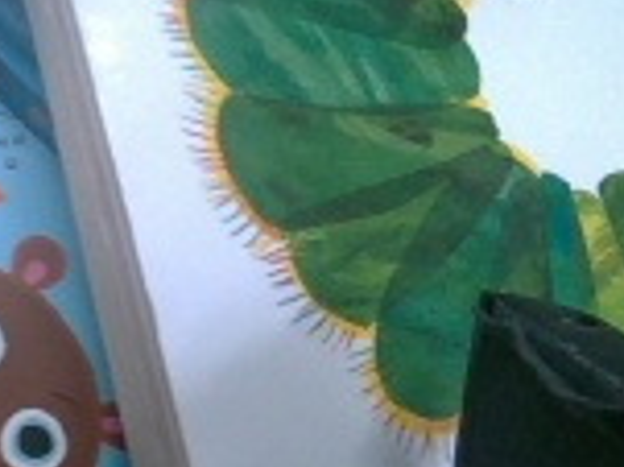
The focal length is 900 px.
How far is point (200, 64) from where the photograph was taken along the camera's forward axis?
0.117 meters

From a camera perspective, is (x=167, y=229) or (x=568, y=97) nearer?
(x=167, y=229)

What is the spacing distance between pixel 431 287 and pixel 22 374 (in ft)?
0.179

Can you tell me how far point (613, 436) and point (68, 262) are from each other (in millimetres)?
74

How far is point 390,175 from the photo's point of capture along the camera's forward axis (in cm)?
12.5

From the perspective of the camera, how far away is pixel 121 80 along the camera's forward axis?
11.1 centimetres

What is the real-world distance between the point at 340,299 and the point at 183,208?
2.2cm

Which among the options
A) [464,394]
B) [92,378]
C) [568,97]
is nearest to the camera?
[464,394]

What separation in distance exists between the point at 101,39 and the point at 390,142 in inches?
1.60

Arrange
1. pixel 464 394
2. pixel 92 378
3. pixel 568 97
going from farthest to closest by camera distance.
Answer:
1. pixel 568 97
2. pixel 92 378
3. pixel 464 394

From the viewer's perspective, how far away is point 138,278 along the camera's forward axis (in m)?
0.103

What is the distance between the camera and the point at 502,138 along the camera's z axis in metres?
0.137

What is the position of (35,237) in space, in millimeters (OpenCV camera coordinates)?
(-39, 0, 122)

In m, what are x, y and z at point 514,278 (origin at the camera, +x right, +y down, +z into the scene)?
(0.026, 0.006, 0.129)

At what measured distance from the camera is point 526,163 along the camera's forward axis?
13.8 centimetres

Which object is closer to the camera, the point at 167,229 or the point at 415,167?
the point at 167,229

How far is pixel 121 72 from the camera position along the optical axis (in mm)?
111

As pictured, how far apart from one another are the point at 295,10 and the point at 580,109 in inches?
1.85

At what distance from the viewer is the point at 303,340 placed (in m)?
0.110

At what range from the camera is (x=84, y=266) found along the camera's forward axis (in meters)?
0.125

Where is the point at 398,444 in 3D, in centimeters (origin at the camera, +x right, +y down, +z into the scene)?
(0.9, 2.2, 9.5)

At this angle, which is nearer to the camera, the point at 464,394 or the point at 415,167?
the point at 464,394

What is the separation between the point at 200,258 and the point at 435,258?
0.108ft
